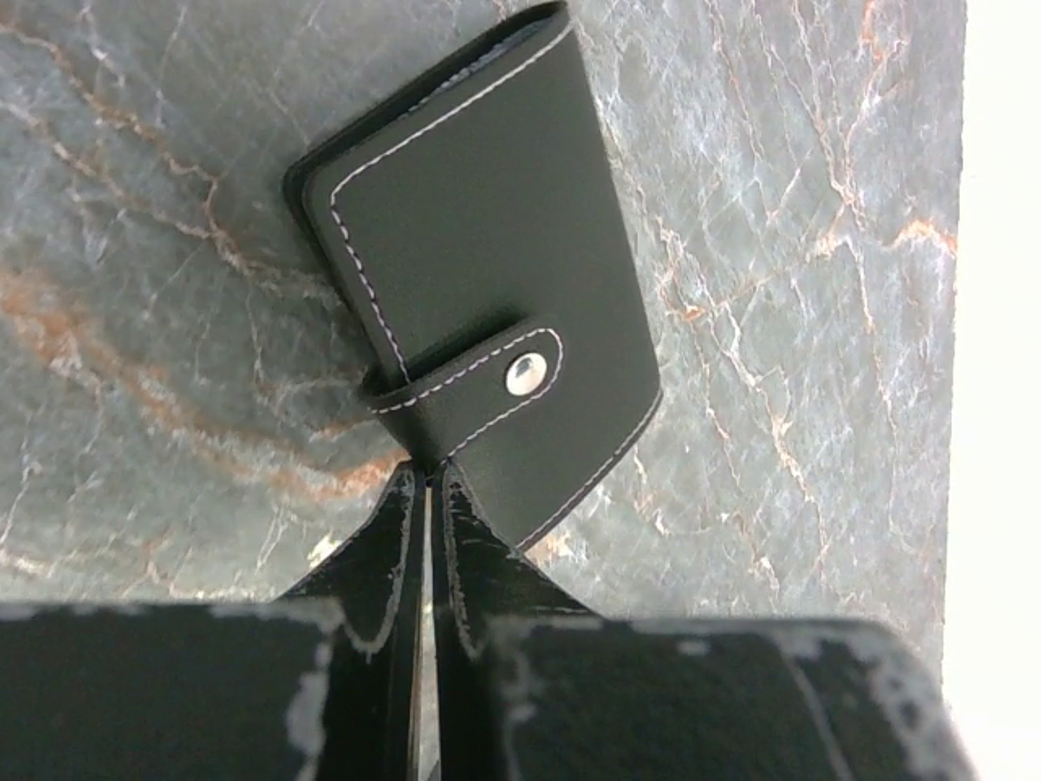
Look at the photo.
**What's your best estimate of how long the black stitched wallet is? Tell me briefly.**
Best guess, 10.5 centimeters.

**What depth would a depth sensor at the camera report for the black stitched wallet? Tell me briefly.**
About 13.3 centimeters from the camera.

